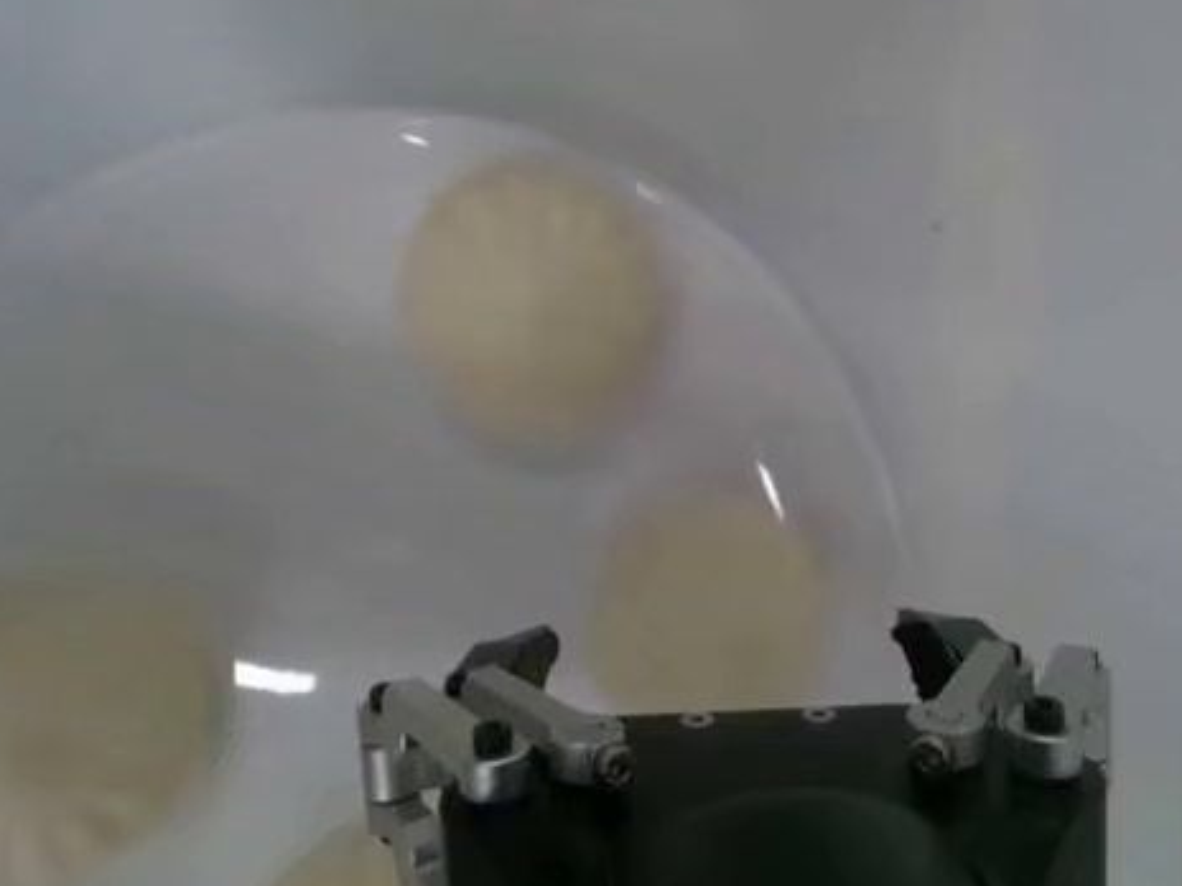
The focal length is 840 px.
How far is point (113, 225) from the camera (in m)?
0.241
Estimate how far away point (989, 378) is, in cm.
34.9
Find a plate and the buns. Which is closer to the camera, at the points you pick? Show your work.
Plate: pixel (169, 367), depth ≈ 24.7 cm
Buns: pixel (528, 296), depth ≈ 28.0 cm
Comparison: 24.7 < 28.0
Closer: plate
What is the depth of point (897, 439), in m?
0.332
